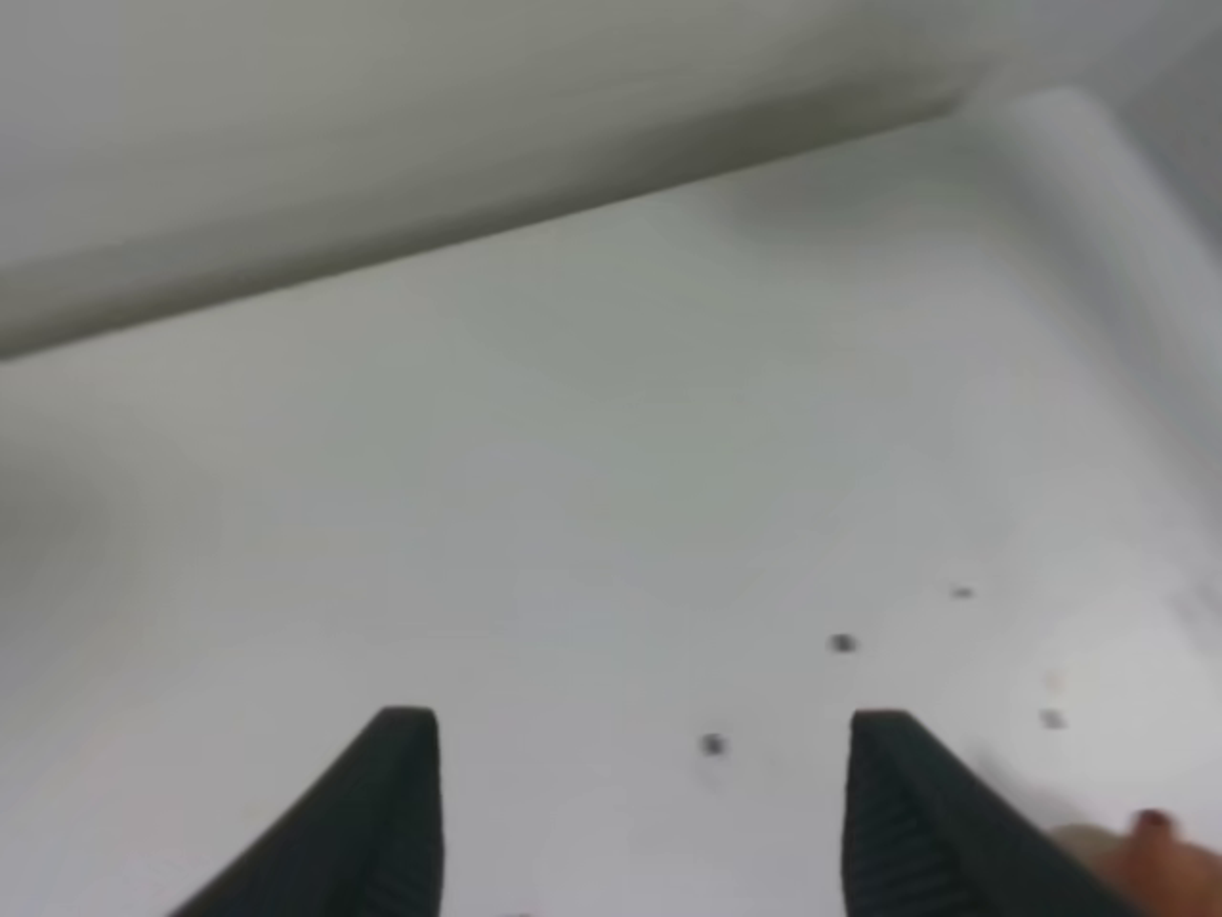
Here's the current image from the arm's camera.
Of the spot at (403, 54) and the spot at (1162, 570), the spot at (403, 54) is higher.
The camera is 287 mm above the tabletop.
